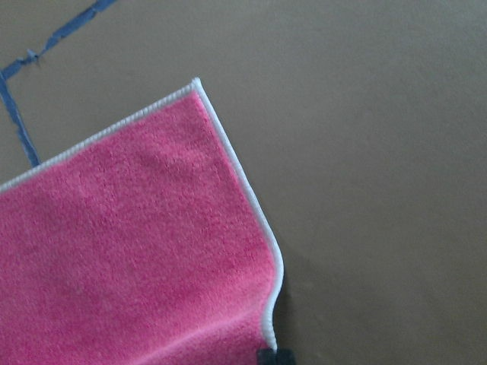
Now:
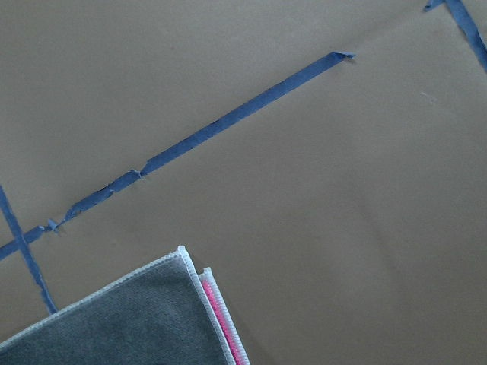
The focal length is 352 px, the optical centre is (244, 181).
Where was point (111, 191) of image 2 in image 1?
[95, 11]
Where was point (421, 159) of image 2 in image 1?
out of view
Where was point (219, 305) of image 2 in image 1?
[213, 118]
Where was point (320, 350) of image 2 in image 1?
[329, 155]
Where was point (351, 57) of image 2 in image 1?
out of view
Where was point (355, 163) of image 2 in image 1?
out of view
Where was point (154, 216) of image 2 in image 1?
[141, 31]
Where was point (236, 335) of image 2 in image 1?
[232, 150]
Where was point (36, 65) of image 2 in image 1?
out of view
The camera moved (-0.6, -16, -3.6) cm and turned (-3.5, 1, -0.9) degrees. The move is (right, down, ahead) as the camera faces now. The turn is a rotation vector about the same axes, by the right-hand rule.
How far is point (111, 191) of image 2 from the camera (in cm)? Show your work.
Same point in image 1: (95, 11)
Lens distortion: small
Corrected for the turn = (95, 11) rotated by (3.5, -1, 0.9) degrees = (86, -20)
Shift in y = -20 - 191 = -211 px
Pixels from centre = -20 - 181 = -201 px
Depth = (focal length * move down - pixels from centre * move ahead) / shift = (352 * (-16) - (-201) * (-3.6)) / (-211) = (-5632 - 723.6) / (-211) = -6355.6 / (-211) = 30.1 cm
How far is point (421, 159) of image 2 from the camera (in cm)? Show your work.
Same point in image 1: out of view, so can't triangulate
Depth by eye ~ 25.6 cm
